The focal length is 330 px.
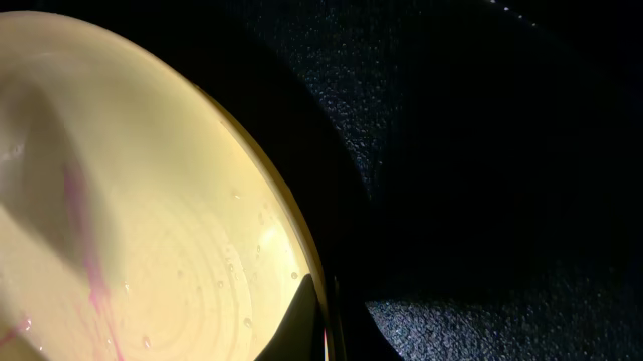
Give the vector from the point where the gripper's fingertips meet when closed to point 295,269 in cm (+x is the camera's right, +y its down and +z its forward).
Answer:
(-0.7, -0.8, 0.3)

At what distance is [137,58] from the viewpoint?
0.10 metres

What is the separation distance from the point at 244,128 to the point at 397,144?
4.4 cm

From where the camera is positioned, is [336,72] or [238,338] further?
[238,338]

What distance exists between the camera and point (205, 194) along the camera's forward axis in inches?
4.08

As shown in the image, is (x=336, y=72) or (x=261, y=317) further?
(x=261, y=317)

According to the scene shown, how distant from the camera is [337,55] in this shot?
0.08 meters

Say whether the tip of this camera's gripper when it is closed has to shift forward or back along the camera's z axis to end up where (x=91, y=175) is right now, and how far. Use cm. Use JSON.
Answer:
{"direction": "forward", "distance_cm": 2.5}

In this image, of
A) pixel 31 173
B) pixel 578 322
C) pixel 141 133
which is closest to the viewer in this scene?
pixel 578 322

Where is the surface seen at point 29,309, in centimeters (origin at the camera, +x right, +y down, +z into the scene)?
(-13.6, 6.2, 15.2)

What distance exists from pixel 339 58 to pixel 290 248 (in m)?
0.06

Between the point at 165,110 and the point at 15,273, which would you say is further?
the point at 15,273

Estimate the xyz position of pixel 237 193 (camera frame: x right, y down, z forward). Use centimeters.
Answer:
(-2.5, 0.4, 9.9)

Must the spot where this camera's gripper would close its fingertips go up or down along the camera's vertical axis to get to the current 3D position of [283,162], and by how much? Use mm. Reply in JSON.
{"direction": "up", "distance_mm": 40}

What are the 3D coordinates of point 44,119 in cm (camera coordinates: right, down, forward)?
(-10.4, -2.2, 12.2)

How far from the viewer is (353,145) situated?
89mm

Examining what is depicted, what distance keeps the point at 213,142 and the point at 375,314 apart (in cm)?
7.1

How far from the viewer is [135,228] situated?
118mm

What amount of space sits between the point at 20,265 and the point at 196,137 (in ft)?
0.40

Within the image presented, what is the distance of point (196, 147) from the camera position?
100mm

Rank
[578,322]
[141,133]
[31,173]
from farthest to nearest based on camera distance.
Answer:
[31,173], [141,133], [578,322]

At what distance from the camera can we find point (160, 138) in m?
0.10

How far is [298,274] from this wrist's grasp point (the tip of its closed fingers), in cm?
0.9

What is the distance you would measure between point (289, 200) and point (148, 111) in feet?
0.18

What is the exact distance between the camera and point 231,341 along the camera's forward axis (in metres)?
0.11

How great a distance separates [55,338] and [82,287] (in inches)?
1.45

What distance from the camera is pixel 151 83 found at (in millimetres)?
99
